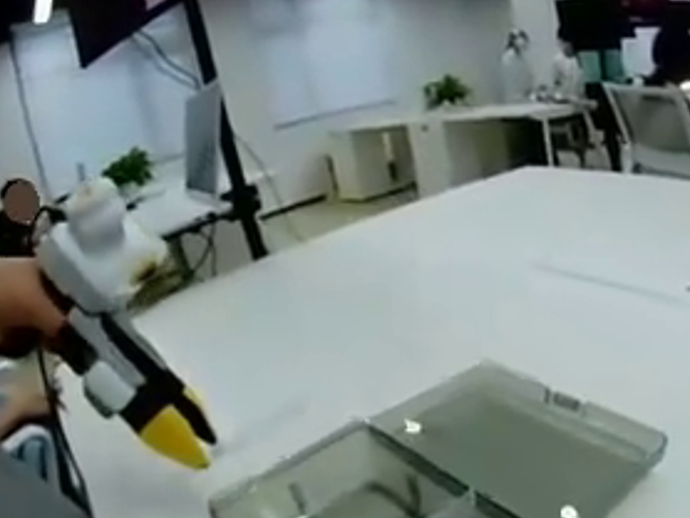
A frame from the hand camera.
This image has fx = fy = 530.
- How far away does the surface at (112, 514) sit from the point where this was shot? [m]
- 0.35 m
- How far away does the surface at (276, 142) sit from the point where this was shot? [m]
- 5.20 m
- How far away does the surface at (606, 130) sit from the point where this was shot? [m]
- 3.70 m
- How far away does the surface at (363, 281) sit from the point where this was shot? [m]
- 0.72 m
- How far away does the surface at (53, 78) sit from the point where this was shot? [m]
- 4.29 m
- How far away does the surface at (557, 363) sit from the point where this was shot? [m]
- 0.42 m
